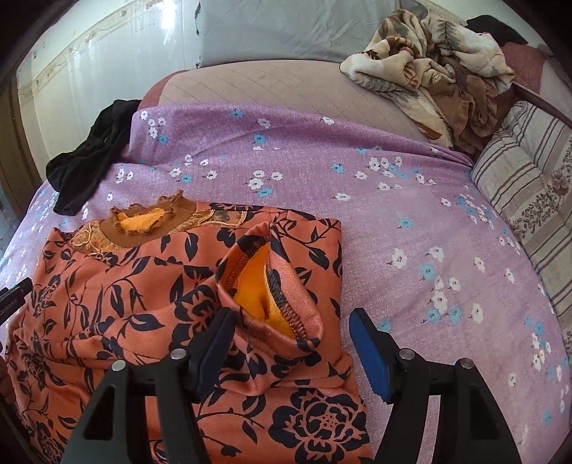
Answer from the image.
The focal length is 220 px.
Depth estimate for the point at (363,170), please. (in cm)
Depth: 36.0 cm.
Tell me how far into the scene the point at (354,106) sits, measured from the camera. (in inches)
Close to 14.0 in.
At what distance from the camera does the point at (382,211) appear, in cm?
I'd say 28.7 cm.
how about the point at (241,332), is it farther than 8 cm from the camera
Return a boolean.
True
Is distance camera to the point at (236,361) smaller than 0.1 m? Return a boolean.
False
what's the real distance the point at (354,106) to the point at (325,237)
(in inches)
Straight line: 12.5 in.
